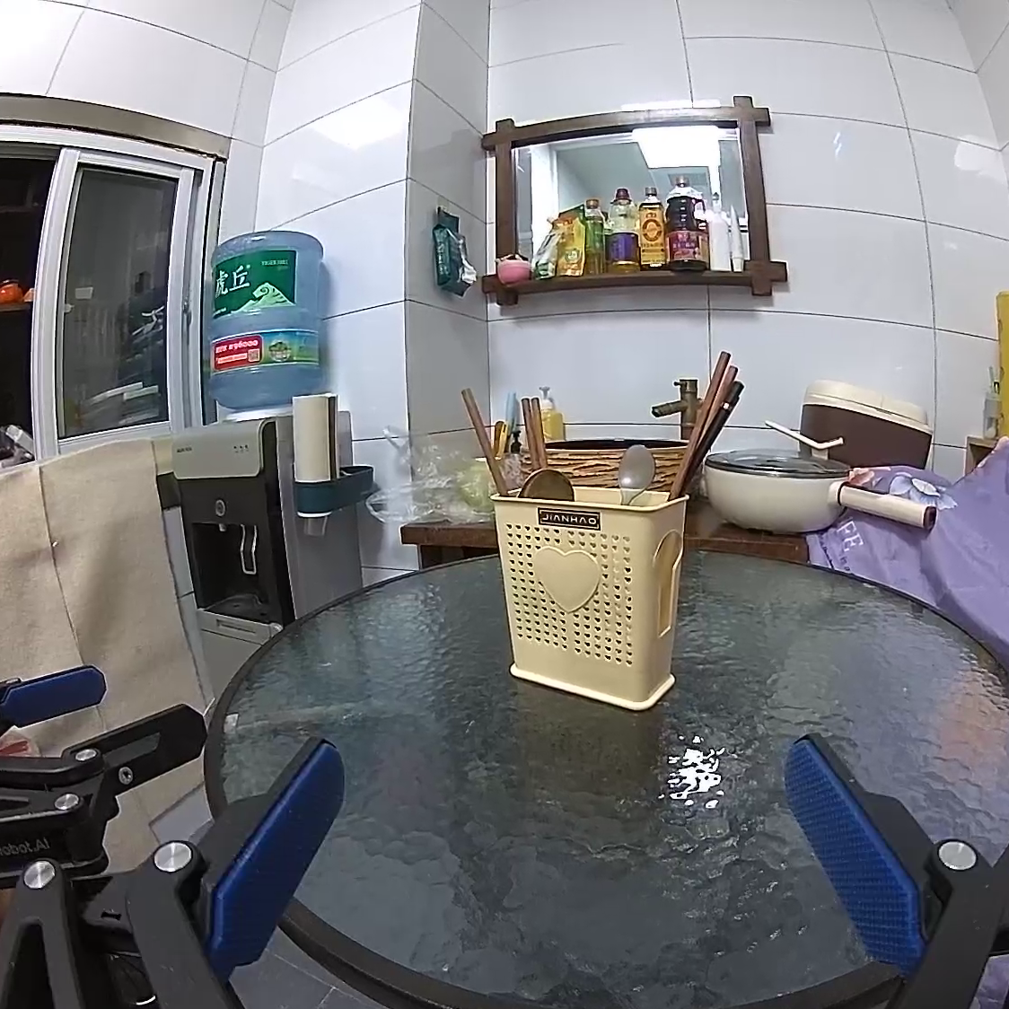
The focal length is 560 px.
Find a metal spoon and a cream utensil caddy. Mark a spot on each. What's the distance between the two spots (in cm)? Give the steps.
Metal spoon: at (639, 468), depth ≈ 42.9 cm
Cream utensil caddy: at (589, 569), depth ≈ 40.1 cm
Offset in the image plane ≈ 9.1 cm
Depth offset = 42.9 − 40.1 = 2.8 cm
Straight-line distance = √(offset in the image plane² + depth offset²) = √(9.1² + 2.8²) = 9.5 cm
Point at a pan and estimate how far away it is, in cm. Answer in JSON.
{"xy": [784, 492], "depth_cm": 88.2}
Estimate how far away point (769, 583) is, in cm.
69.2
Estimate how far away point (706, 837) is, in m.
0.278
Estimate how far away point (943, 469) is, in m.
1.149
